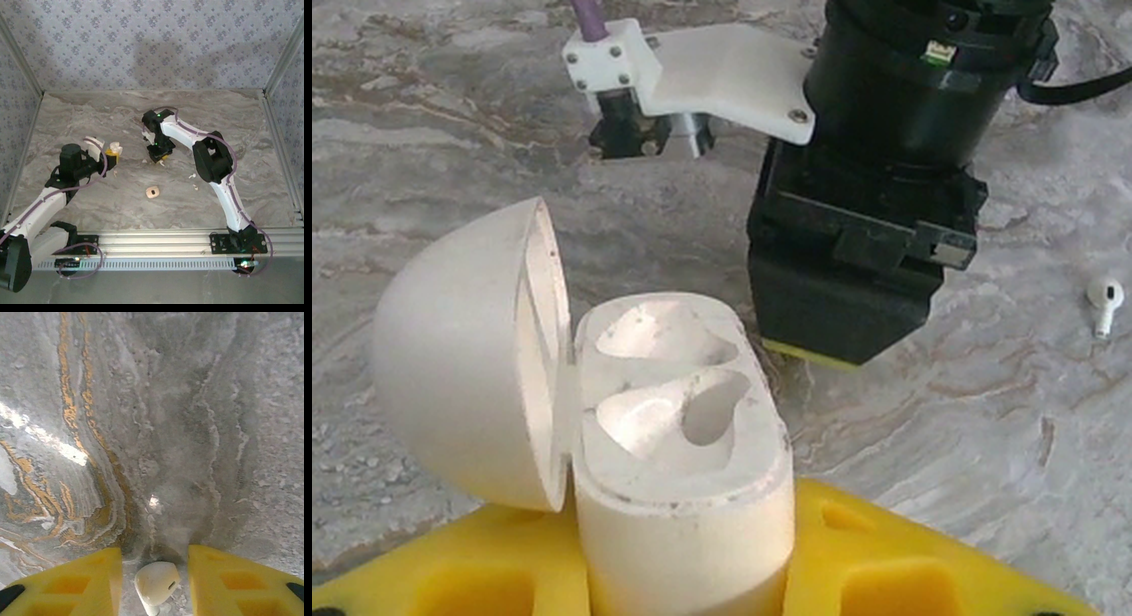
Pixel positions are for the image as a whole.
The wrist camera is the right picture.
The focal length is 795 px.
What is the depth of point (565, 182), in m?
0.345
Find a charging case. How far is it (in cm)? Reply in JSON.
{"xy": [680, 496], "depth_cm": 6.4}
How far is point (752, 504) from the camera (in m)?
0.064
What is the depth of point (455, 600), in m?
0.070
